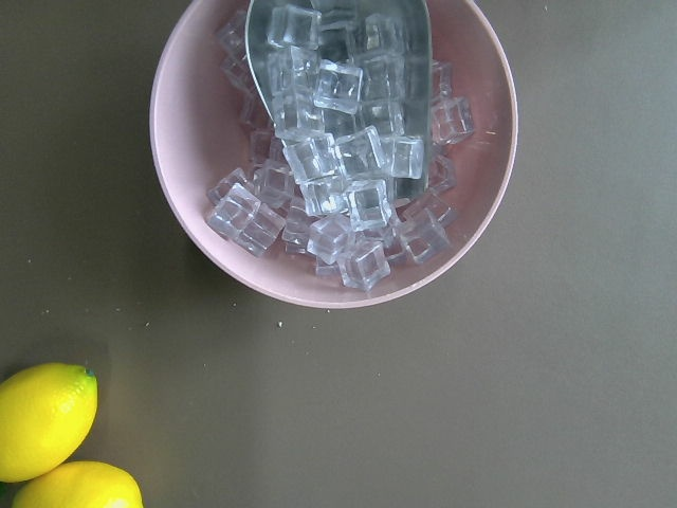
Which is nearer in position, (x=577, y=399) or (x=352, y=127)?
(x=352, y=127)

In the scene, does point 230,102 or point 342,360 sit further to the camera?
point 342,360

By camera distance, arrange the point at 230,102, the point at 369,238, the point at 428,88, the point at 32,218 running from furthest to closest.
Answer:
the point at 32,218 > the point at 230,102 > the point at 369,238 > the point at 428,88

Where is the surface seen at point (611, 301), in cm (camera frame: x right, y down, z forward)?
(20.9, 3.7, 37.6)

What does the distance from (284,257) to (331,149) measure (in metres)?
0.085

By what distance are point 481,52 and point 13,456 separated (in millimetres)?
380

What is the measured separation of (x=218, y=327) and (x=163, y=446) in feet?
0.330

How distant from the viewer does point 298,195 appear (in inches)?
11.96

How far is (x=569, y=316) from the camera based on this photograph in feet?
1.233

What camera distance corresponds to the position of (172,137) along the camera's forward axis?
0.909ft

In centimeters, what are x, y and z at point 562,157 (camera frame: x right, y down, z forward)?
(16.8, -7.2, 36.8)

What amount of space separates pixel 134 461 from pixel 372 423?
18.4cm

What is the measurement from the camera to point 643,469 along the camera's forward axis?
384 millimetres

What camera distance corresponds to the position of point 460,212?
11.91 inches

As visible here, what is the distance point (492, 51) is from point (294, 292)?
6.86 inches

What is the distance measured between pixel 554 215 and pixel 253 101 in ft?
0.776

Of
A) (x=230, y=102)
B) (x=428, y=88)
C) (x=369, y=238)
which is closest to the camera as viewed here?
(x=428, y=88)

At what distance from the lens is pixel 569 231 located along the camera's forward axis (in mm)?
372

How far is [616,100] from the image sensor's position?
36.7 cm

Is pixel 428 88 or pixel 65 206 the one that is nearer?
pixel 428 88

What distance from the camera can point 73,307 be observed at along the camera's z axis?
364 mm

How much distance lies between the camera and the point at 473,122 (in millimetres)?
308

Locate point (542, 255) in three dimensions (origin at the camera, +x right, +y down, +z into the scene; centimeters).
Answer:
(15.4, 0.2, 37.2)
